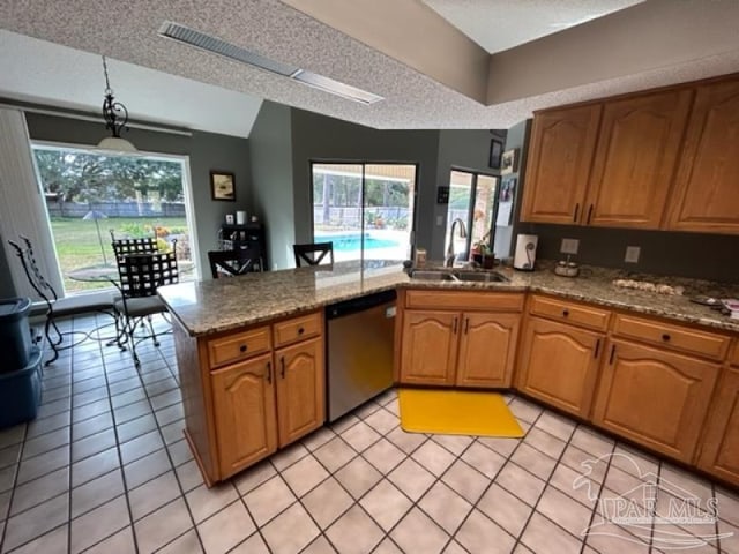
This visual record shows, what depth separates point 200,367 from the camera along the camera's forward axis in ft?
4.50

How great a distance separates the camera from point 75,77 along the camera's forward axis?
10.6 ft

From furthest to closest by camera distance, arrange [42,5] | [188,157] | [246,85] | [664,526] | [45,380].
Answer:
[188,157], [45,380], [246,85], [664,526], [42,5]

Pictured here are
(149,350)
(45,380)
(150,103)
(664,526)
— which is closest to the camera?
(664,526)

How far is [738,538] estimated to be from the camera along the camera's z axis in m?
1.40

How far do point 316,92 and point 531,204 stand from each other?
1.80 metres

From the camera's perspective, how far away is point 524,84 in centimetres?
200

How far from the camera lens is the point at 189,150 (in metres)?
4.73

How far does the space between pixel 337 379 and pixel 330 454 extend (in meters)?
0.43

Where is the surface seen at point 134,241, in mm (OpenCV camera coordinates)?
(-2883, -432, 3758)

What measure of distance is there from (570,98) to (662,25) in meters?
0.54

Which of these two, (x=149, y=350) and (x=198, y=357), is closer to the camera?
(x=198, y=357)

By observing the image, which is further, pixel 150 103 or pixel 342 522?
pixel 150 103

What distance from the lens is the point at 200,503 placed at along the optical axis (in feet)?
4.93

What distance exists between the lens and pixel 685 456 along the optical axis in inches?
66.5

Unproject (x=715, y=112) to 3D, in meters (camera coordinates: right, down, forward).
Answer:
(1.90, -0.90, 1.68)

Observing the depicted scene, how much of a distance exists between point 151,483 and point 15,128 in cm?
419

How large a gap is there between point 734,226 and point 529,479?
1.79 metres

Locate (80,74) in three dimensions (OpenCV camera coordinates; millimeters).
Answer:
(-3022, -2117, 3199)

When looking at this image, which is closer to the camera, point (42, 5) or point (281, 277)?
point (42, 5)

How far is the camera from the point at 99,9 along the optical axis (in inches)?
46.3

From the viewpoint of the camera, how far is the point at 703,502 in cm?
157

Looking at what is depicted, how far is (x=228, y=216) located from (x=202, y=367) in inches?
174
